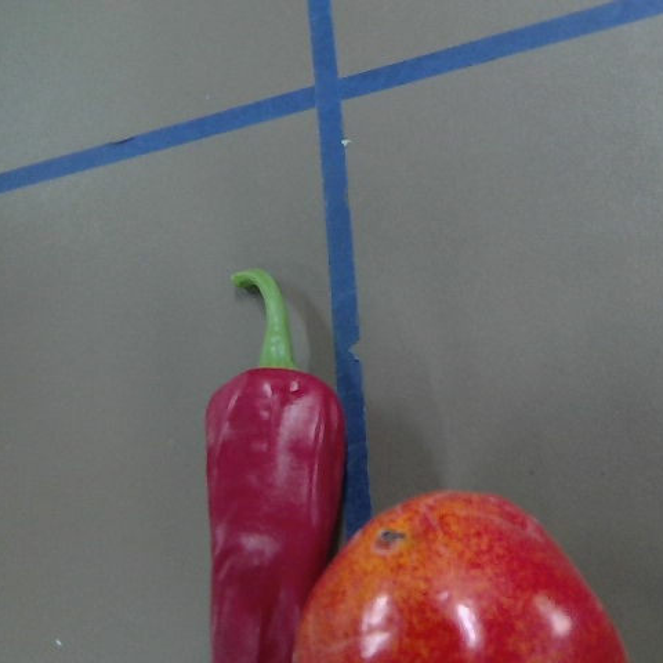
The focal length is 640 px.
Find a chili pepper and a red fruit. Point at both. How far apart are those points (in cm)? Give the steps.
Chili pepper: at (274, 421), depth ≈ 19.1 cm
Red fruit: at (452, 576), depth ≈ 13.3 cm
Offset in the image plane ≈ 5.5 cm
Depth offset = 19.1 − 13.3 = 5.8 cm
Distance = √(offset in the image plane² + depth offset²) = √(5.5² + 5.8²) = 8.0 cm
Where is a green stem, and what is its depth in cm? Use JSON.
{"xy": [278, 339], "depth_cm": 21.5}
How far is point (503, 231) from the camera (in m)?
0.219
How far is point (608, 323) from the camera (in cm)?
20.3
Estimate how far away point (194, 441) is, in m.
0.234
